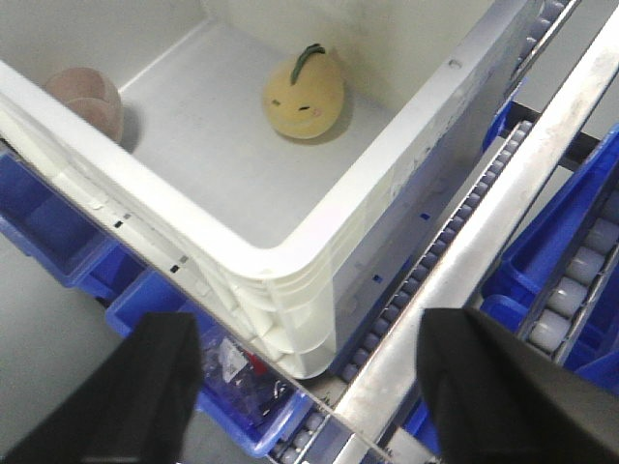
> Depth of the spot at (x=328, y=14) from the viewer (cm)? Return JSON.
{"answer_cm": 45.8}
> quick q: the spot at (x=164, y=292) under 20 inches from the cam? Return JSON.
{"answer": false}
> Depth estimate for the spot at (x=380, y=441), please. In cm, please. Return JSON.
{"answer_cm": 35.6}
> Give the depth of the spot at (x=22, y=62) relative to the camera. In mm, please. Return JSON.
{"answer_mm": 448}
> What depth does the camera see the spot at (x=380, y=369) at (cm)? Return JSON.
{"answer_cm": 35.4}
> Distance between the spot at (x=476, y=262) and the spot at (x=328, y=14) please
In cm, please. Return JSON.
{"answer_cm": 27.1}
